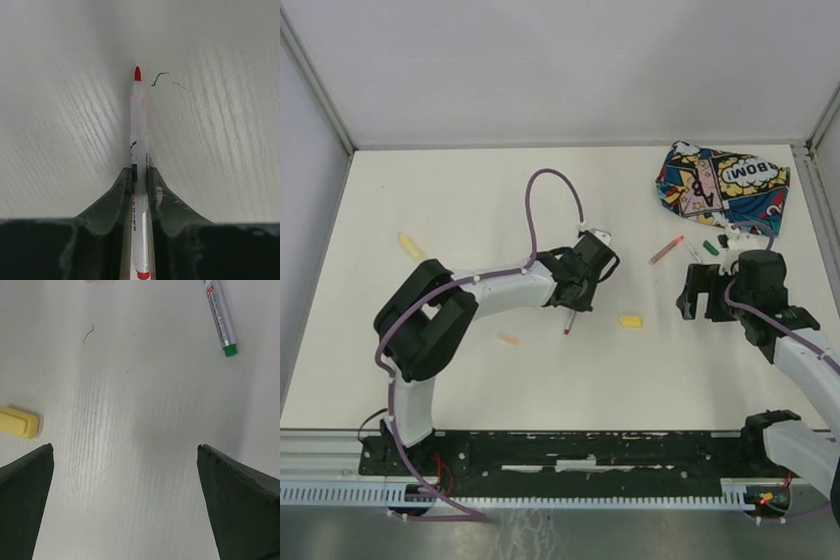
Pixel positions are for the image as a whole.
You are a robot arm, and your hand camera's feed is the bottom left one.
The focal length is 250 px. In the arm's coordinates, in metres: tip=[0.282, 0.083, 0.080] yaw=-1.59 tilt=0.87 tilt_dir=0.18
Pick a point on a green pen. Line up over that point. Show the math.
Green pen: at (221, 315)
Going straight down, the gripper lands at: (144, 437)
Gap right in the picture ≈ 0.061 m
Gap up in the picture ≈ 0.097 m
Picture right, in the arm's axes = (cos(yaw), sin(yaw)) = (cos(-1.59), sin(-1.59)) = (-0.019, -1.000)
Picture up, in the arm's axes = (-sin(yaw), cos(yaw)) = (1.000, -0.019)
Move = gap right × picture right + gap up × picture up = 0.061 × (-0.019, -1.000) + 0.097 × (1.000, -0.019) = (0.096, -0.063) m
Goal = tip + move = (0.282, 0.083) + (0.096, -0.063) = (0.378, 0.020) m
Distance to move = √(0.096² + (-0.063)²) = 0.115 m
Lined up already (within 0.02 m)? 0.115 ≥ 0.02, so no
